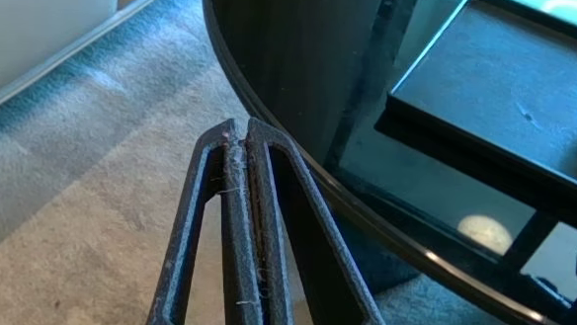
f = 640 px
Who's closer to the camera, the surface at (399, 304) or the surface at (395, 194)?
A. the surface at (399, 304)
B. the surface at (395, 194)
B
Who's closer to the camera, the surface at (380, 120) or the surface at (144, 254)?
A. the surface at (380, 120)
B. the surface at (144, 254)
A
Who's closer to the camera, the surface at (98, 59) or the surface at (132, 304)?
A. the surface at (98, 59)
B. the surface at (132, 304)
B
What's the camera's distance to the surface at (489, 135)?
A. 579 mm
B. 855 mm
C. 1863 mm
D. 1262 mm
A
